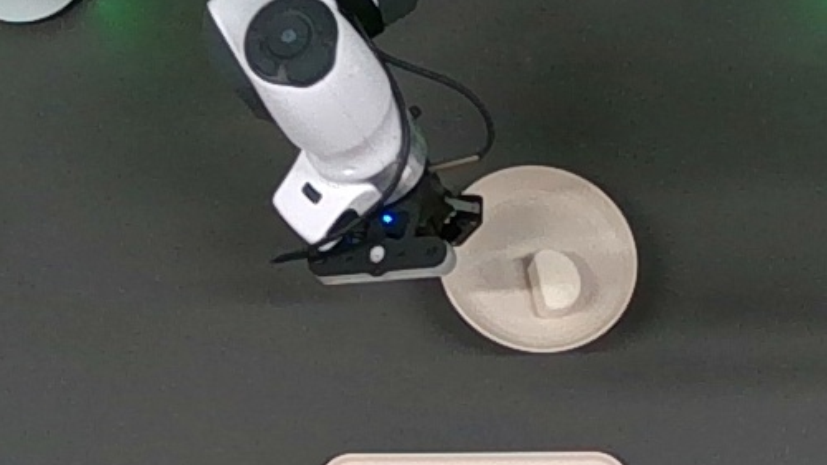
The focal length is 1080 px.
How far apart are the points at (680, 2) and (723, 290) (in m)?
0.358
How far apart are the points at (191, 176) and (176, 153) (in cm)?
3.4
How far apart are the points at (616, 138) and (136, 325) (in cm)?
55.3
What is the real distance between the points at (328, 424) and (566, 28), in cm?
52.5
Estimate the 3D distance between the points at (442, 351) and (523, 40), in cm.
37.7
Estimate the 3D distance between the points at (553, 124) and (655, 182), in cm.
13.1
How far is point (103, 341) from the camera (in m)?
1.125
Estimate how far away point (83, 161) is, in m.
1.204
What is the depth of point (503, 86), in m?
1.203
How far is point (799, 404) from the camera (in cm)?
106.7
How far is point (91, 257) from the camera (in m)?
1.157
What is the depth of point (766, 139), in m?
1.171
